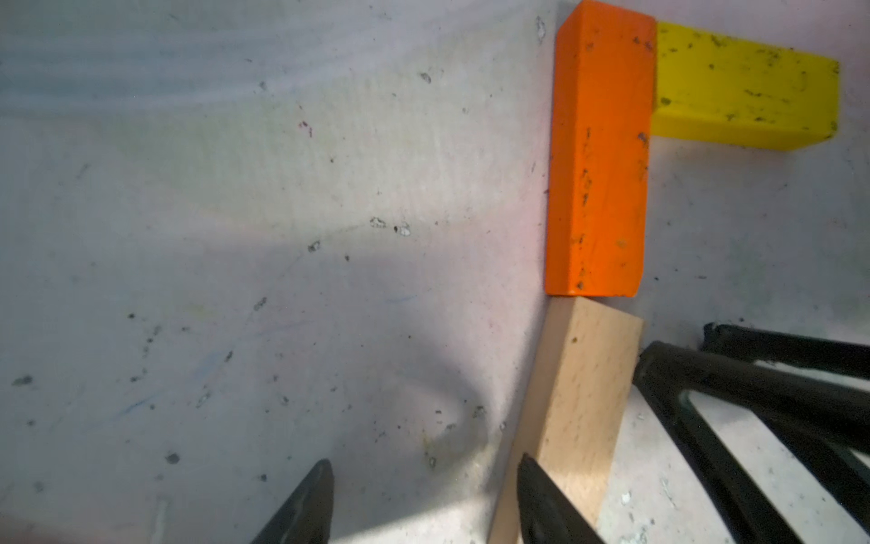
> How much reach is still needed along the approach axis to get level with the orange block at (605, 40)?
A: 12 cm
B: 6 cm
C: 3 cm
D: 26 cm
B
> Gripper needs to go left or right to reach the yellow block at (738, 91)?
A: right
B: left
A
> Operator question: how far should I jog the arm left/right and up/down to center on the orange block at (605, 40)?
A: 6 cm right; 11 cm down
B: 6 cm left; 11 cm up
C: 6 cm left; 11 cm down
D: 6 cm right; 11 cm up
D
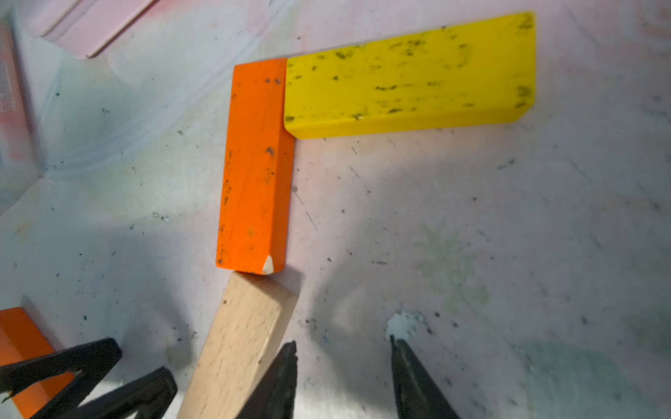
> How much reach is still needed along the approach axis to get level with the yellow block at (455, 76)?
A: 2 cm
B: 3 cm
B
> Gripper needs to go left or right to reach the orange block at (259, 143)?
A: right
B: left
B
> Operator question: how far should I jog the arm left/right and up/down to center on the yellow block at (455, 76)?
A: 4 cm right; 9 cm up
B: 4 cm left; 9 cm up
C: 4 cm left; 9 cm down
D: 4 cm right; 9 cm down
A
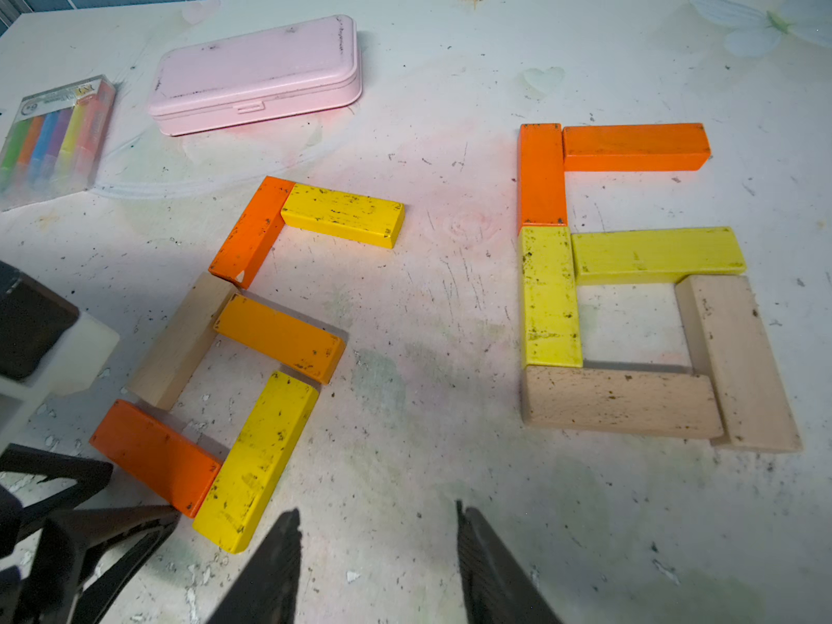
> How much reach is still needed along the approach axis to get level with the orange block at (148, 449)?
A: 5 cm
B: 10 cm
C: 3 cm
B
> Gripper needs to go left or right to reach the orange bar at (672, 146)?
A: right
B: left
A
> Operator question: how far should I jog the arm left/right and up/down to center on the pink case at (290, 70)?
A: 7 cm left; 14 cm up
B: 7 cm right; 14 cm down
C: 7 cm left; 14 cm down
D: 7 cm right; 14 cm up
A
